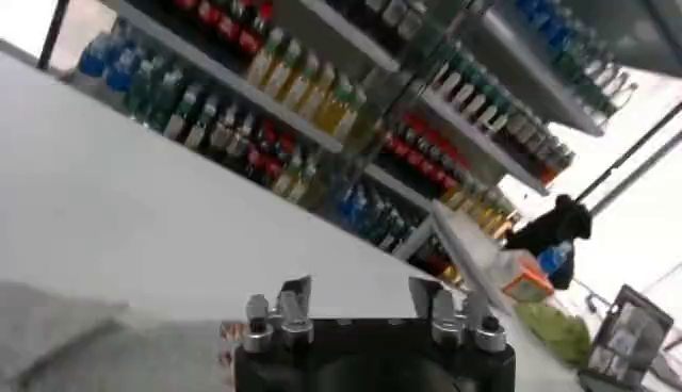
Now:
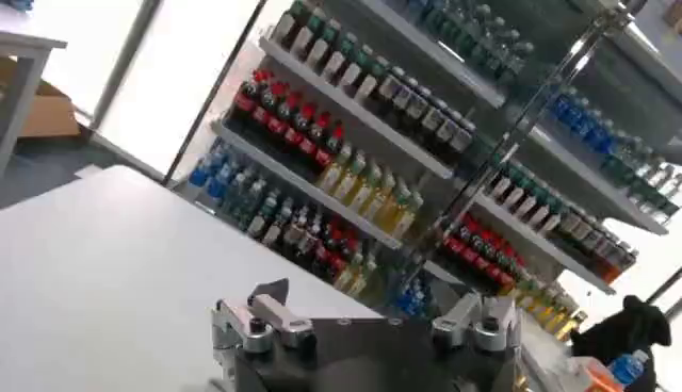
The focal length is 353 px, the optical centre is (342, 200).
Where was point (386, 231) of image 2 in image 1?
[326, 132]
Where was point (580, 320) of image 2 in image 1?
[515, 220]
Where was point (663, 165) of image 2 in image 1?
[610, 64]
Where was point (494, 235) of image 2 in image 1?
[440, 137]
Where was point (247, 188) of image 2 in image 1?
[158, 80]
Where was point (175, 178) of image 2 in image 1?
[57, 63]
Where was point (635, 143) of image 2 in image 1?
[589, 36]
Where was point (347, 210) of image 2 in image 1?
[281, 107]
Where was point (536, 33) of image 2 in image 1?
out of view
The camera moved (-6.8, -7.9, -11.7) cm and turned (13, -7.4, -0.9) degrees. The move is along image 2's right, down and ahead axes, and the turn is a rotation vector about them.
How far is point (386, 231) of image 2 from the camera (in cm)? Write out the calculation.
Same point in image 1: (326, 132)
Lens distortion: small
Corrected for the turn = (326, 132) rotated by (-13, 7.4, 0.9) degrees = (372, 213)
Shift in y = 213 - 231 = -18 px
Pixels from centre = 213 - 200 = 13 px
Depth = (focal length * move down - pixels from centre * move ahead) / shift = (353 * (-7.9) - 13 * (-11.7)) / (-18) = (-2788.7 - (-152.1)) / (-18) = -2636.6 / (-18) = 146.5 cm
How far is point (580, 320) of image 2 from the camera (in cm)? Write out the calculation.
Same point in image 1: (515, 220)
Lens distortion: small
Corrected for the turn = (515, 220) rotated by (-13, 7.4, 0.9) degrees = (584, 311)
Shift in y = 311 - 320 = -9 px, too small to triangulate
Depth by eye ~ 162.5 cm
